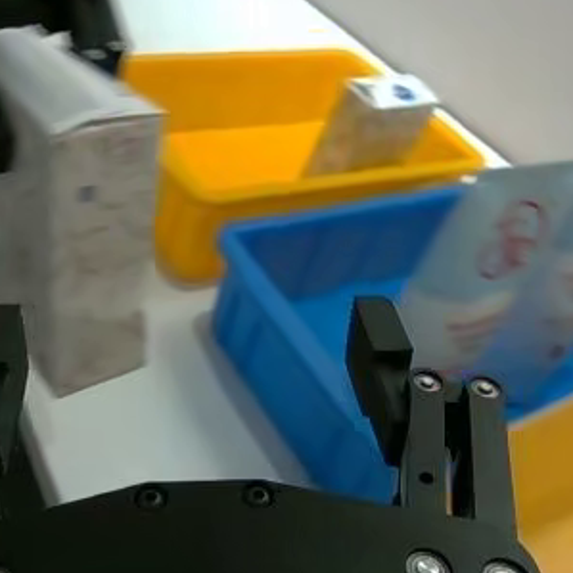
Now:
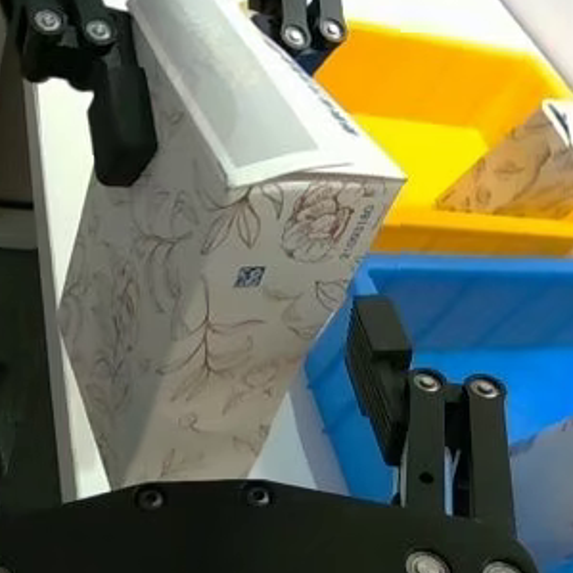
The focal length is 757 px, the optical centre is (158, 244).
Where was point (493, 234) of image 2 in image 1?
[333, 188]
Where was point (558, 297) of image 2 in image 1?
[400, 226]
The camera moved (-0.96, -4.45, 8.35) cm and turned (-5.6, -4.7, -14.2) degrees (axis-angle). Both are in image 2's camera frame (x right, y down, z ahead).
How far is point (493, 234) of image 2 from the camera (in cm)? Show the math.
Match in image 1: (333, 188)
Lens distortion: small
With the camera's turn undone = (333, 188) rotated by (5.6, 4.7, 14.2) degrees = (419, 166)
Parallax in x = 419 - 493 = -74 px
Pixels from centre = 419 - 158 = 261 px
Depth = (focal length × move right - pixels from centre × move ahead) / parallax = (757 × (-0.96) - 261 × 8.35) / (-74) = (-726.72 - 2179.35) / (-74) = -2906.07 / (-74) = 39.3 cm
